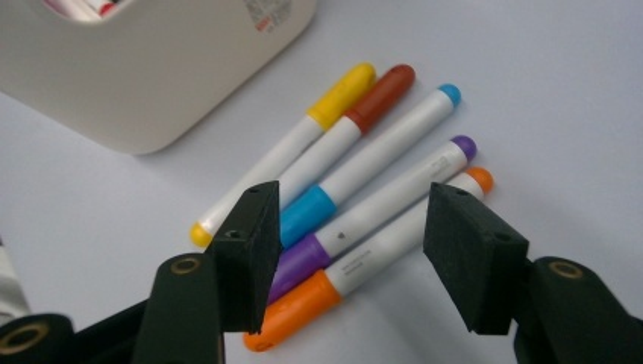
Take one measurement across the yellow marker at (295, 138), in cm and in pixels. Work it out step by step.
Physical size ≈ 13.4 cm
Opposite edges: (192, 237), (372, 67)
Size in the image = √((372 - 192)² + (237 - 67)²) = 248 px
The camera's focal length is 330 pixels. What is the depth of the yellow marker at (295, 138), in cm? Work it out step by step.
Distance = focal length × physical size / size in the image = 330 × 13.4 / 248 = 17.8 cm
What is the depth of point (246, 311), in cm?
7.4
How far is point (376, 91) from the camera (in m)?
0.179
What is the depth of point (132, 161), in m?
0.209
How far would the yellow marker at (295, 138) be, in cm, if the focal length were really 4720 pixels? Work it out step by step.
Distance = focal length × physical size / size in the image = 4720 × 13.4 / 248 = 255.0 cm
